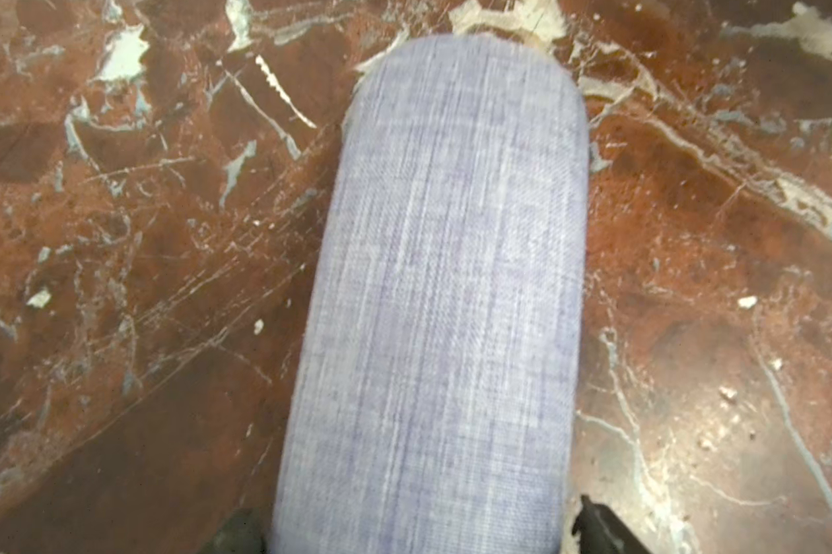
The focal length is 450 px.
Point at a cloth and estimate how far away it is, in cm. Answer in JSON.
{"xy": [416, 537], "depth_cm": 8.0}
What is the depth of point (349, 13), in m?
0.15
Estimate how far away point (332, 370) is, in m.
0.09
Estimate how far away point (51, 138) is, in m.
0.14
